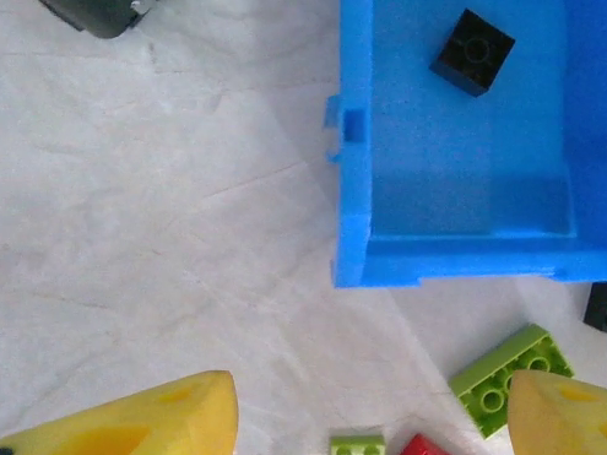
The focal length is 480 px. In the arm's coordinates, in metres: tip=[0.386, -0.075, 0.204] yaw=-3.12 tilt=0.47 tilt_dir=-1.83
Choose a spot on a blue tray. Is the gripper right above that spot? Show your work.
Blue tray: at (475, 256)
Going straight down, the gripper lands at: (324, 276)
Offset right in the picture ~ 0.068 m
Offset up in the picture ~ 0.015 m
Picture right, in the arm's axes = (cos(yaw), sin(yaw)) = (cos(-3.12), sin(-3.12)) = (-1.000, -0.022)
Picture up, in the arm's axes = (-sin(yaw), cos(yaw)) = (0.022, -1.000)
Move = offset right * picture right + offset up * picture up = 0.068 * (-1.000, -0.022) + 0.015 * (0.022, -1.000) = (-0.068, -0.016) m
Goal = tip + move = (0.386, -0.075) + (-0.068, -0.016) = (0.318, -0.091) m
Distance to move = sqrt((-0.068)**2 + (-0.016)**2) = 0.070 m
Lined up (within 0.02 m)? 0.070 >= 0.02, so no
